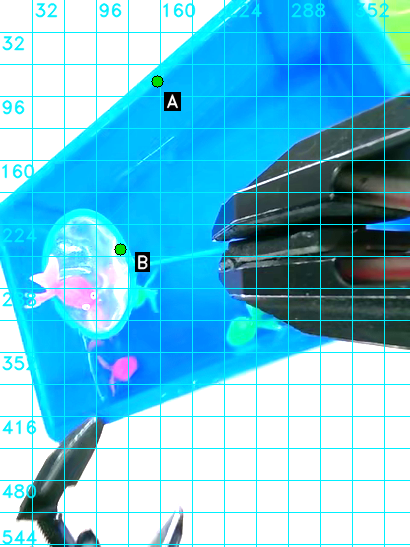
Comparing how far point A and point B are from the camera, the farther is point A.
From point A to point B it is 12 cm.
